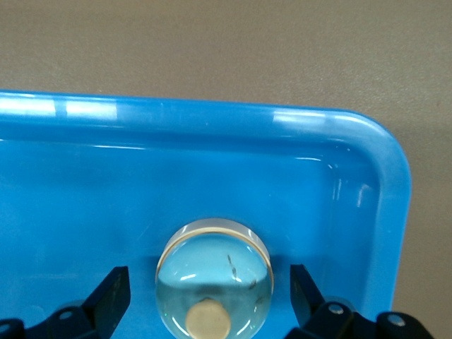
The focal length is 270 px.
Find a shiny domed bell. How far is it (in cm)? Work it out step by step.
Position in the image: (213, 271)
Edges: (155, 278), (273, 278)
Size in pixels = 273 - 155 = 118 px
True size ≈ 5.8 cm
Depth = focal length * true size / size in pixels = 270 * 5.8 / 118 = 13.3 cm
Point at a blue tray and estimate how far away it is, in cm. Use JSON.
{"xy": [212, 120], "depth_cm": 11.5}
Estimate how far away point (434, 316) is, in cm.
16.4
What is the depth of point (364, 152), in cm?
11.9
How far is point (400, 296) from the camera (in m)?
0.163
